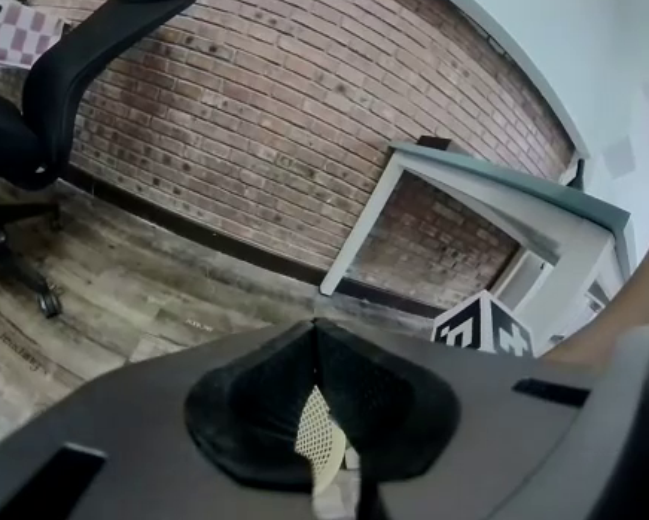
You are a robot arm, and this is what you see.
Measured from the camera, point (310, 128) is 0.750 meters away.
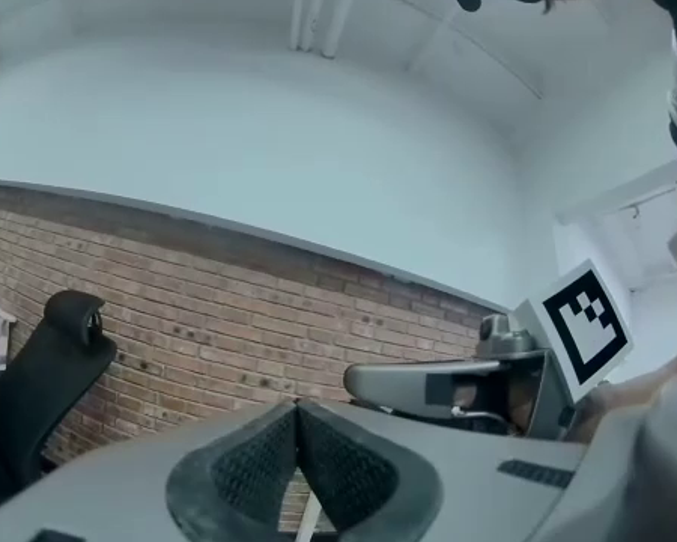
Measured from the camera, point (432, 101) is 1.465 meters away.
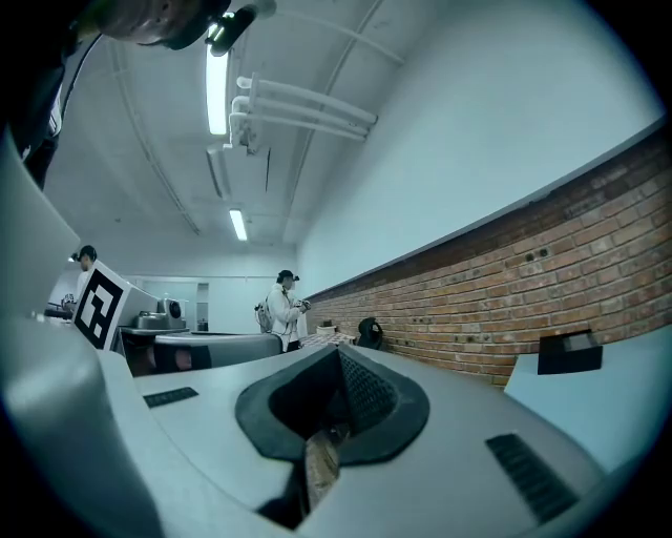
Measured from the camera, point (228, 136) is 1.228 meters away.
